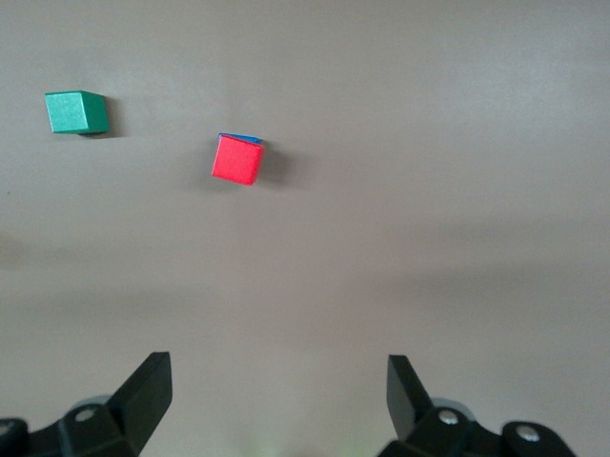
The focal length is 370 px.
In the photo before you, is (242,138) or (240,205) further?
(240,205)

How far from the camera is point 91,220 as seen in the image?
1.816 feet

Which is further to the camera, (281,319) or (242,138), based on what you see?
(281,319)

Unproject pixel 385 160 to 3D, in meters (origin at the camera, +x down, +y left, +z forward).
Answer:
(-0.100, -0.112, 0.529)

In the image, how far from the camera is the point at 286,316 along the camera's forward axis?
585 millimetres

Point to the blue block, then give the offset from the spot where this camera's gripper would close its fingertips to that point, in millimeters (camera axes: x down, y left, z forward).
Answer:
(255, 141), offset (-180, 59, 334)

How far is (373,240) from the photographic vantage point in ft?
1.82

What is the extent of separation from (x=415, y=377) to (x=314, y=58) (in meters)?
0.47

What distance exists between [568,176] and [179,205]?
0.57 meters

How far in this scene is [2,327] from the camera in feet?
1.95

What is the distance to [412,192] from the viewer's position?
1.767ft

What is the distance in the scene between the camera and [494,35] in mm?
490

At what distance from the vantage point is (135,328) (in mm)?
593

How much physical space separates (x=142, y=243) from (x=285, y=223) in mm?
221

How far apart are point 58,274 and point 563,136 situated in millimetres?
783

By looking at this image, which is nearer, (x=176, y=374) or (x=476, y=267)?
(x=476, y=267)

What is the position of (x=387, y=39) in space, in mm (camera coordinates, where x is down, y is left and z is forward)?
(-256, -107, 493)

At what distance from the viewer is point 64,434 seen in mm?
99

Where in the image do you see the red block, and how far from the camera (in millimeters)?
[236,158], 462 millimeters
